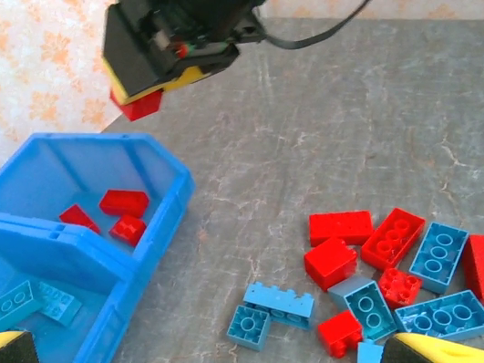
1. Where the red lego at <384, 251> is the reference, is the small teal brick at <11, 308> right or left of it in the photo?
left
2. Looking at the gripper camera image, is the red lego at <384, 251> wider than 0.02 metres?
Yes
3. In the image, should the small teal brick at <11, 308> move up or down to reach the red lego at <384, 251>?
up
